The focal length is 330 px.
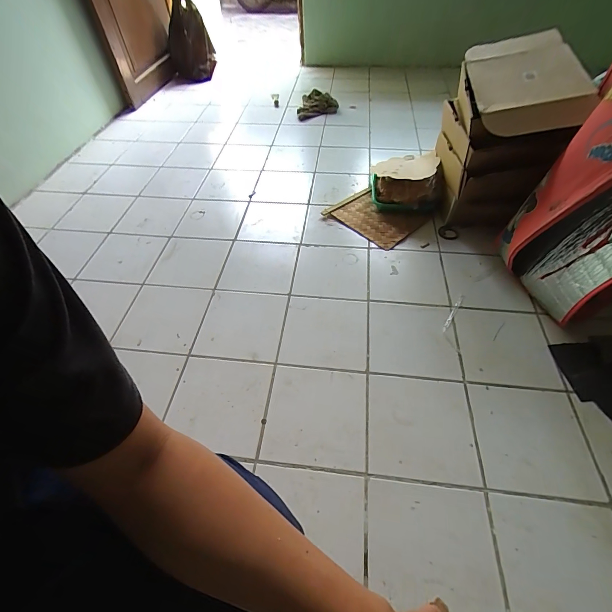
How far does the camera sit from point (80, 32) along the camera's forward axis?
1.447m

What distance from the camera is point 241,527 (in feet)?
0.886

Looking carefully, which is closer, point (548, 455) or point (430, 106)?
point (548, 455)

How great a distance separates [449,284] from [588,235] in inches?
12.35

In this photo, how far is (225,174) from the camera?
4.453 feet

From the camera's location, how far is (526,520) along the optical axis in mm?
576

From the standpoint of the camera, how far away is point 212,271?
0.999 m

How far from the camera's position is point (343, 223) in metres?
1.119

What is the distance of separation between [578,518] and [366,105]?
1.734 m

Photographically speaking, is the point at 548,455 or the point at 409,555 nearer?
the point at 409,555

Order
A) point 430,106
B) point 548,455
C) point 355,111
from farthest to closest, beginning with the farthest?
point 355,111 > point 430,106 > point 548,455

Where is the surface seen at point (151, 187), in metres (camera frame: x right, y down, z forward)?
(-0.630, -0.482, 1.338)

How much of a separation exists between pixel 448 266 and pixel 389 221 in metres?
0.249

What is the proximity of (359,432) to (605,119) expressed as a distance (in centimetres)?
80.9

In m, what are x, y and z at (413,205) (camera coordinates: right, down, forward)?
(0.360, -0.337, 1.098)

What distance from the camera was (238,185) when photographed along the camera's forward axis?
50.86 inches

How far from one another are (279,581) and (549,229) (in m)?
0.885

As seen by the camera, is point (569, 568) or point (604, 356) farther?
point (604, 356)

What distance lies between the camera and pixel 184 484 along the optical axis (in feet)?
0.905

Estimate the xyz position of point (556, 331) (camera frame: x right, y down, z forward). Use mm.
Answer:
(618, 64, 810)

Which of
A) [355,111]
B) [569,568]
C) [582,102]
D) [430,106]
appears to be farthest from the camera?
[355,111]

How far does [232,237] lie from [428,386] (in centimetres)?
75.4

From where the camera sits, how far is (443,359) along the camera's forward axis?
773 millimetres
